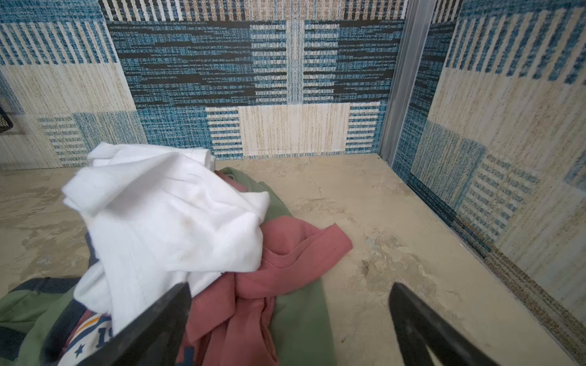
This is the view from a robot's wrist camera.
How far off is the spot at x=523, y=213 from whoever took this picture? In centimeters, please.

25

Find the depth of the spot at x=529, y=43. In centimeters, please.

23

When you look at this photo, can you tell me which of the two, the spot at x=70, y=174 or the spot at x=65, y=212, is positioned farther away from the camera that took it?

spot at x=70, y=174

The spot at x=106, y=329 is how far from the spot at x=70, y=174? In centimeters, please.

44

